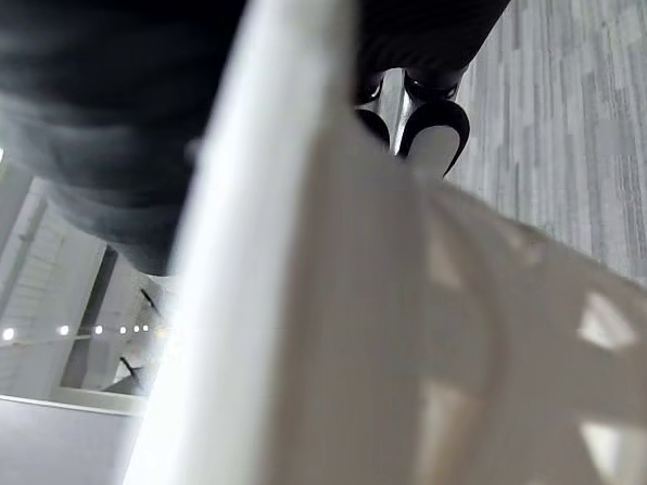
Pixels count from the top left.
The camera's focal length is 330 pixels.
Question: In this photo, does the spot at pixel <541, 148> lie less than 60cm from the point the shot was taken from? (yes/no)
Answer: no

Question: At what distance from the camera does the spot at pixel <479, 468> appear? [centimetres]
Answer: 8.9cm

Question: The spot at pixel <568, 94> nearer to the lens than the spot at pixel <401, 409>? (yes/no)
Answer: no

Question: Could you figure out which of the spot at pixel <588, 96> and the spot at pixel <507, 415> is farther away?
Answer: the spot at pixel <588, 96>

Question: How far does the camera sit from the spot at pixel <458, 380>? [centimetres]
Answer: 9.1cm

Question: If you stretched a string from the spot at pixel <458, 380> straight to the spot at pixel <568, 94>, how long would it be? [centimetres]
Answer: 96.2cm

